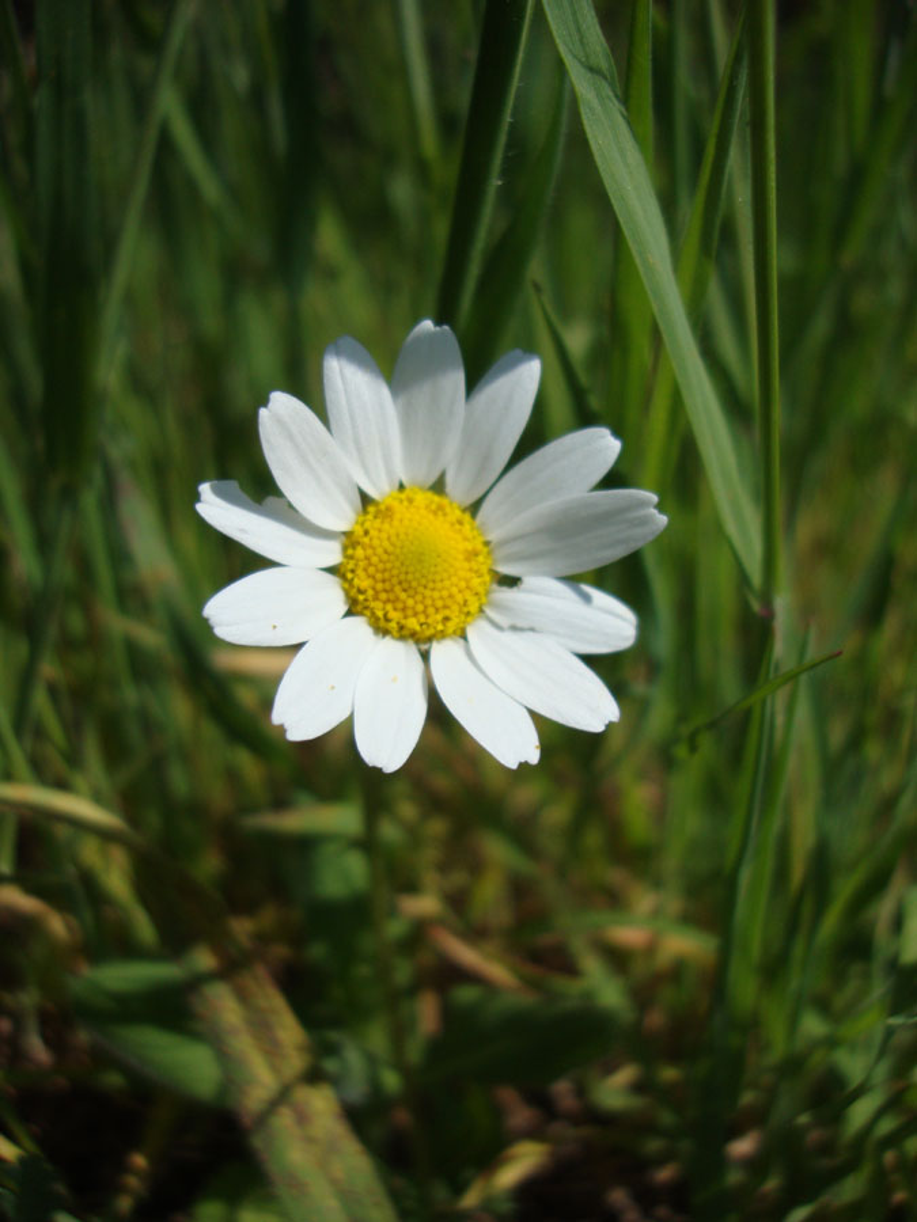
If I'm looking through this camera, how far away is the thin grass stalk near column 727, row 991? I'd say 0.105 m.
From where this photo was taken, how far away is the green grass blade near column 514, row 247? Somewhere near 0.100 m.
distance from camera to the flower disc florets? It's about 0.097 m away.
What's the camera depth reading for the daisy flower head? It's 0.098 m away.
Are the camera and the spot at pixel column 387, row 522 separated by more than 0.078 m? yes
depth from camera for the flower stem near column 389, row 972 The depth is 0.113 m.
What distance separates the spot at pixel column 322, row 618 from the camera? Its depth is about 0.095 m.
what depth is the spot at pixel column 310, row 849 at Depth: 0.135 m.
